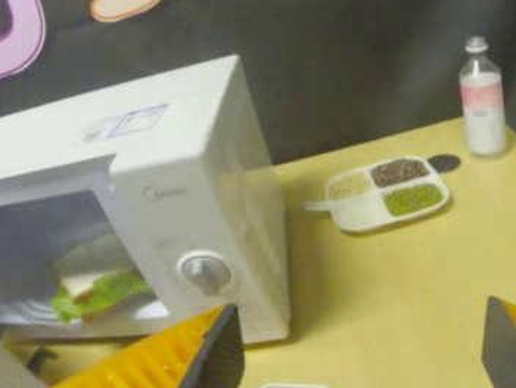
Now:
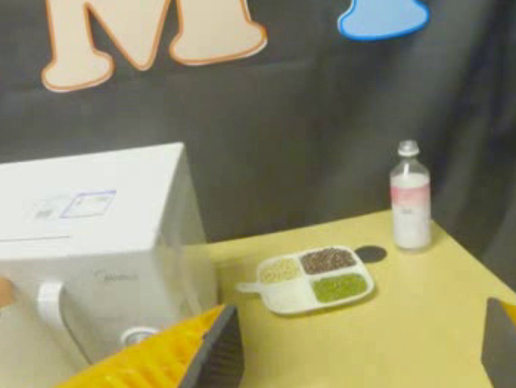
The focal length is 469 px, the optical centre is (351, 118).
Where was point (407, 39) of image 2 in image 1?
out of view
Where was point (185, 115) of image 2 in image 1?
[239, 31]
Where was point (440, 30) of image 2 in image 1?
out of view
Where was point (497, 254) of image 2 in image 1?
out of view
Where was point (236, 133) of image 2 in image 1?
[294, 43]
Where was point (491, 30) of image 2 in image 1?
out of view
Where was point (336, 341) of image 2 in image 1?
[411, 259]
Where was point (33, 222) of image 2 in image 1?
[81, 141]
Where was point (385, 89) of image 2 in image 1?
out of view
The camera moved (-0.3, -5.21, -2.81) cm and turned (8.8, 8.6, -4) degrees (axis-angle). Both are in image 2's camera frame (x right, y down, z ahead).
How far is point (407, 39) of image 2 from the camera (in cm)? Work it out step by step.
Match in image 1: out of view, so can't triangulate
Depth ≈ 77.6 cm
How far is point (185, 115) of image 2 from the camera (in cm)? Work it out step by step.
Match in image 1: (239, 31)
Lens distortion: too large to triangulate
Depth ≈ 70.8 cm
